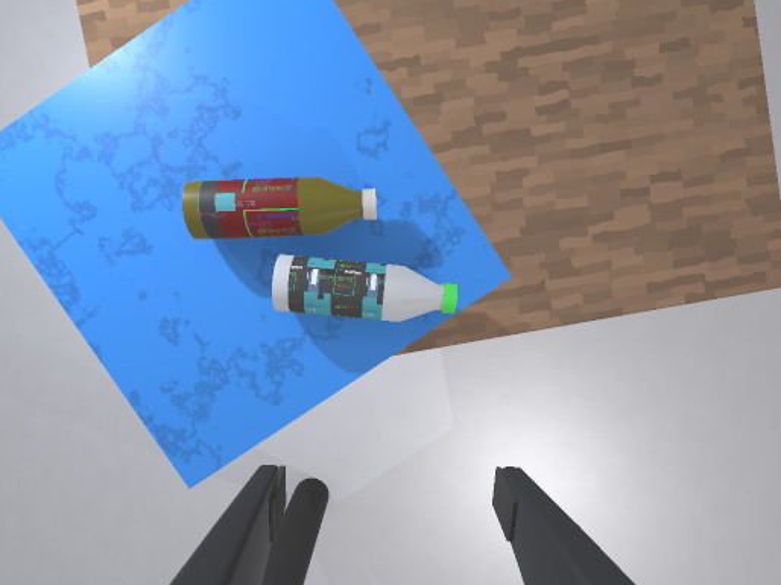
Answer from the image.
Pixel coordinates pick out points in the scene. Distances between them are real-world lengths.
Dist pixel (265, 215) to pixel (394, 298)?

5.8 inches

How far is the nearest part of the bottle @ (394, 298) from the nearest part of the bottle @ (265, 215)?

0.7 inches

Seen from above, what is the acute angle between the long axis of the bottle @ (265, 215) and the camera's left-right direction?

2 degrees

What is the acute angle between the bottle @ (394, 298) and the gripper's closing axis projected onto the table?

4 degrees

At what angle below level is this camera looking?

89 degrees

